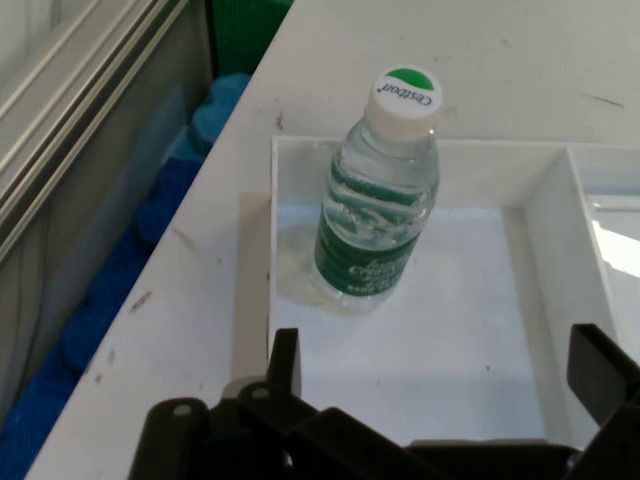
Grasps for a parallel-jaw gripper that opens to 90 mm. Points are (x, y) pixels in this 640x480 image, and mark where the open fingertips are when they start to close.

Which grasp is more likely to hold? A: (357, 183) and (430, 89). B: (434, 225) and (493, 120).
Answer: A

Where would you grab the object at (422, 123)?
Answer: [[333, 131], [454, 158]]

